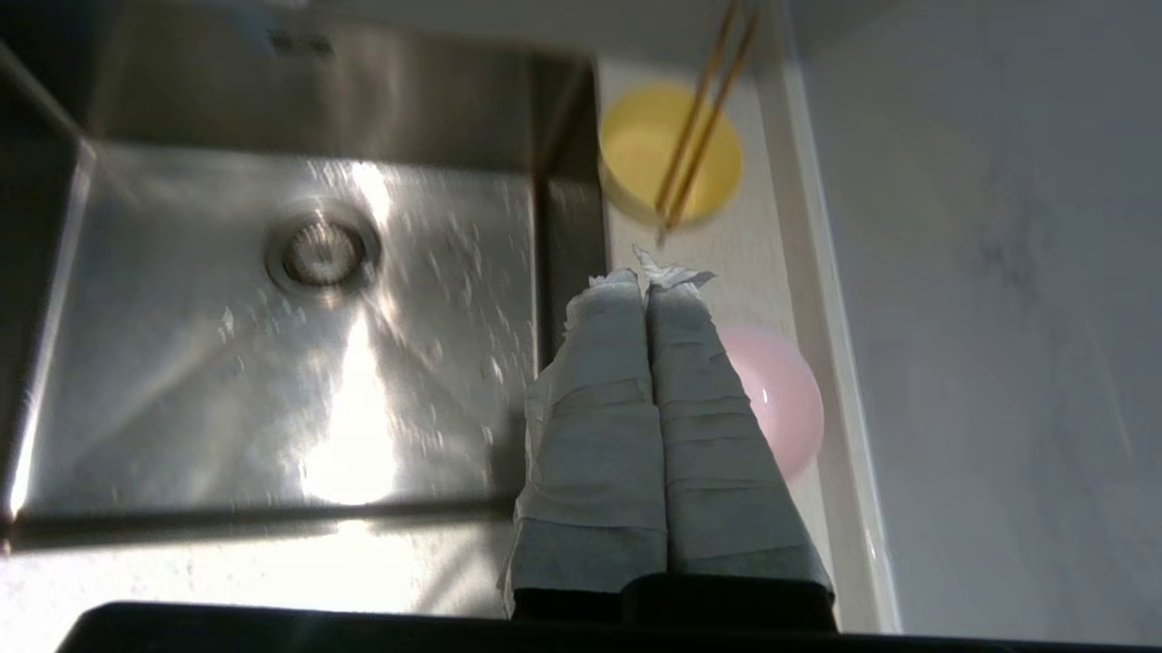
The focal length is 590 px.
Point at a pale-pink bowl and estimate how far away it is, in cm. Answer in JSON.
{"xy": [781, 399], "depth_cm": 44.4}
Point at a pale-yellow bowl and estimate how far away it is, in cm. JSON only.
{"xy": [664, 149], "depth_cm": 50.5}
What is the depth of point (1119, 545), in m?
0.29
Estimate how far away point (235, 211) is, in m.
0.62
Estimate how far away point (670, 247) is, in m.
0.49
